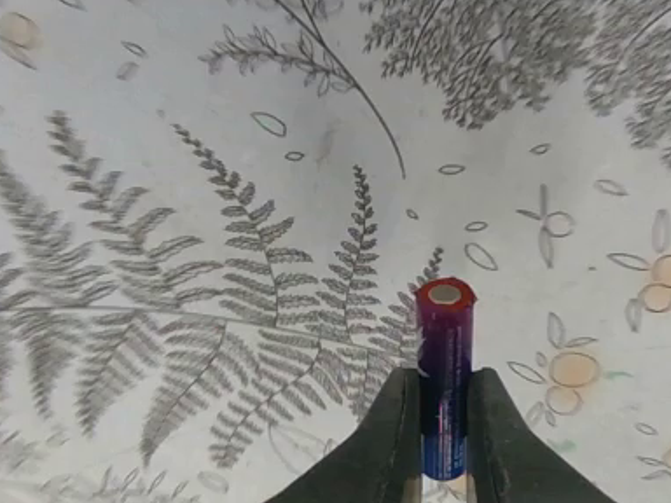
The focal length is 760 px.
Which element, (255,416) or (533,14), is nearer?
(533,14)

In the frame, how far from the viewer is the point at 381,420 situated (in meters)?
0.112

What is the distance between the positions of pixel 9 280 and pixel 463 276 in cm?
11.9

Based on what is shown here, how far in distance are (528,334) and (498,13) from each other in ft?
0.263

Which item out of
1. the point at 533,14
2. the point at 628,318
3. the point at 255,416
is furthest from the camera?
the point at 255,416

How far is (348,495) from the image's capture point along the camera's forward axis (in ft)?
0.278

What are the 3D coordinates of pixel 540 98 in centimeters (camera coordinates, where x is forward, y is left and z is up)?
(17.0, -4.7, 3.5)

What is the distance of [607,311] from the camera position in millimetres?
186

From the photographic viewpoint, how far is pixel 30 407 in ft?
0.742

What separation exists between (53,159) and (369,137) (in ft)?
0.254

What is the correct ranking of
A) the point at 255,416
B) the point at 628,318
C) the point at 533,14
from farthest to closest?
1. the point at 255,416
2. the point at 628,318
3. the point at 533,14

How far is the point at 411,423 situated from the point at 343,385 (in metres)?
0.096

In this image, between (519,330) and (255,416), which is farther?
(255,416)

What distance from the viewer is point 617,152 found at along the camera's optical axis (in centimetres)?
17.1

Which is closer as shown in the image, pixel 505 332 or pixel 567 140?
pixel 567 140

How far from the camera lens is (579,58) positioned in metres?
0.165

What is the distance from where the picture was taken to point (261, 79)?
0.179 meters

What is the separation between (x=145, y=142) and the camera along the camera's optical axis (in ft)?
0.623

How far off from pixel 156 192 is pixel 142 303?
0.031 metres

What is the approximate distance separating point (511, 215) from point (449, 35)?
0.045 m

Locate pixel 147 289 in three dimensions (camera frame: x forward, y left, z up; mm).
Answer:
(205, 48, -10)

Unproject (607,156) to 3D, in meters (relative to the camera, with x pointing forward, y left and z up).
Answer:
(0.172, -0.064, 0.023)

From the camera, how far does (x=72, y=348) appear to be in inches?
8.51
